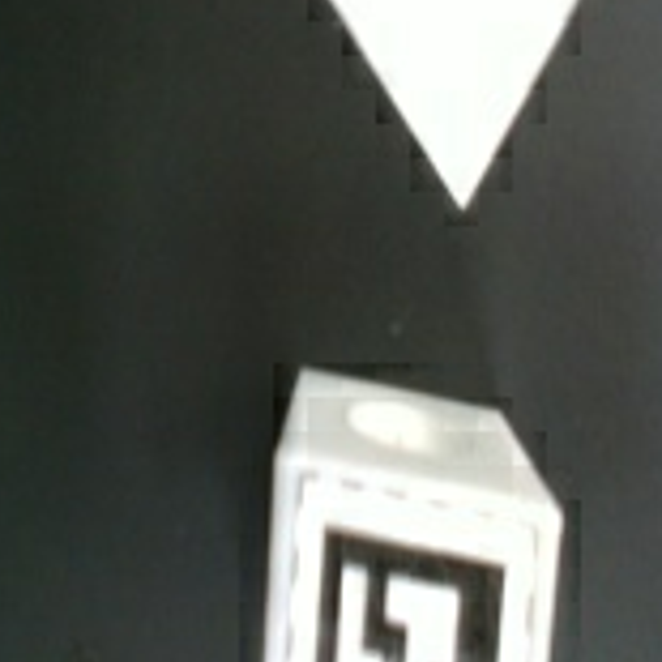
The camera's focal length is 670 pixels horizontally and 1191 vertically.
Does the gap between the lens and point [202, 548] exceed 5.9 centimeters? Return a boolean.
True
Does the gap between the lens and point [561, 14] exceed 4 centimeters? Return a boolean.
True
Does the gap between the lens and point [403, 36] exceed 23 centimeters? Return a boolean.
False
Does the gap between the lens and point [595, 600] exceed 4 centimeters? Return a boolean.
True
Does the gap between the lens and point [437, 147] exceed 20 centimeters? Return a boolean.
False
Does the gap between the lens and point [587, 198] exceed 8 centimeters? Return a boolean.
True
